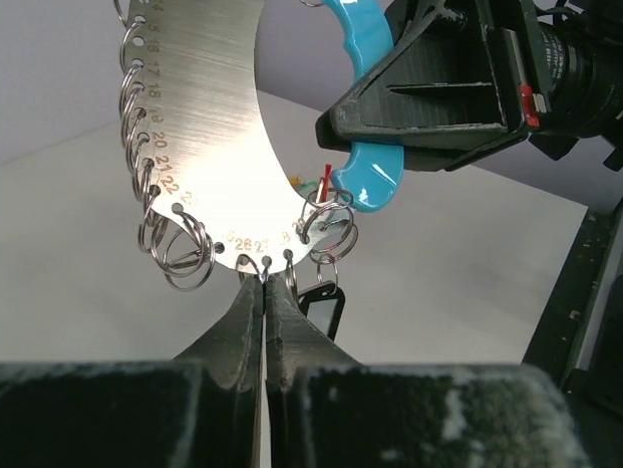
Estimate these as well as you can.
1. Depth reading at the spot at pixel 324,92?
87.1 cm or so.
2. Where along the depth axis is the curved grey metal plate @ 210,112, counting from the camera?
Roughly 15.8 cm from the viewpoint.
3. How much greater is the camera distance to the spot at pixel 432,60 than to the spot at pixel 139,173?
Looks like 6.4 cm.
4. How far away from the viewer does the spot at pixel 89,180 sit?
58.3 cm from the camera.
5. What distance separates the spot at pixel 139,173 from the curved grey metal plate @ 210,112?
I get 3.5 cm.
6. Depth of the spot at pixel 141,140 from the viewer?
About 14.7 cm.
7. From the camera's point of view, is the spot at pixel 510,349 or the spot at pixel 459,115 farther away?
The more distant is the spot at pixel 510,349.
